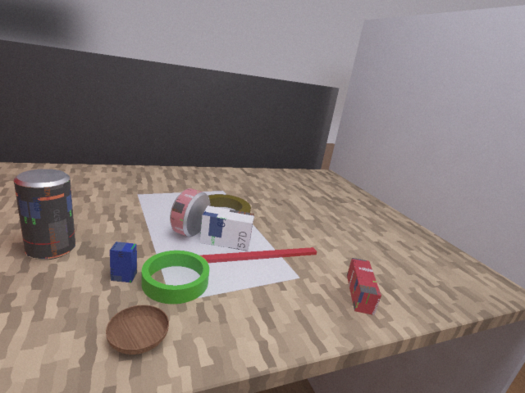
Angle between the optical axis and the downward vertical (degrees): 68°
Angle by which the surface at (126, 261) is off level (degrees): 90°
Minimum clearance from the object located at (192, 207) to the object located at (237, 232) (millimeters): 6 mm
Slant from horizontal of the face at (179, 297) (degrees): 90°
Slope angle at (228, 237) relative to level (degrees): 90°
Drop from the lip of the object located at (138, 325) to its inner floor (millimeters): 12 mm
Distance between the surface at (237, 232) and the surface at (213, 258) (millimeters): 64 mm
